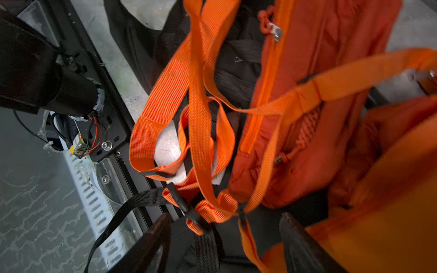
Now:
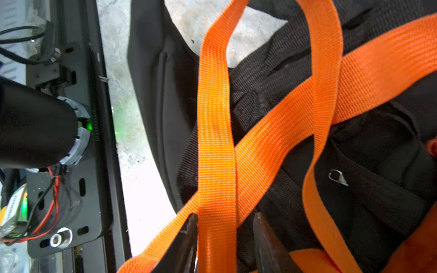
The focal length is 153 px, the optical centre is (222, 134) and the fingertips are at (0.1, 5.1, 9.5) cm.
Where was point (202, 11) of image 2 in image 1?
[148, 4]
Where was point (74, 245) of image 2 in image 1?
[114, 148]
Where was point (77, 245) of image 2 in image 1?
[116, 149]
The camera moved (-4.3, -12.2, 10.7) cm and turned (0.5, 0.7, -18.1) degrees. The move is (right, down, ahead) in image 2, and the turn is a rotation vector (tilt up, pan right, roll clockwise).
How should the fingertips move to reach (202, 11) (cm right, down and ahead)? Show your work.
In image 1: (148, 4)
Lens distortion: small, but non-square pixels can throw off triangulation
Estimated depth ~ 18.0 cm
Right of the camera ~ -2.4 cm
Down from the camera ~ -13.5 cm
From the fingertips = (right, down, depth) - fingertips = (-2.4, -13.5, 18.0) - (0.1, 5.1, 9.5) = (-2.5, -18.6, 8.5) cm
Would closing now pinch that exact spot? no
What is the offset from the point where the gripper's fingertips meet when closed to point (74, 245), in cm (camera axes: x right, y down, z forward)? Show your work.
In image 1: (114, 148)
Lens distortion: small
Without the rotation = (114, 148) rotated by (-0.5, -0.7, 18.1) degrees = (112, 115)
Shift in y = 115 - 245 = -130 px
Pixels from centre = 115 - 134 = -19 px
Depth = (focal length * move down - pixels from centre * move ahead) / shift = (153 * (-12.2) - (-19) * 10.7) / (-130) = (-1866.6 - (-203.3)) / (-130) = -1663.3 / (-130) = 12.8 cm
Right of the camera ~ -12.4 cm
Down from the camera ~ 8.6 cm
From the fingertips = (right, down, depth) - fingertips = (-12.4, 8.6, 12.8) - (0.1, 5.1, 9.5) = (-12.5, 3.5, 3.3) cm
Would closing now pinch that exact spot? no
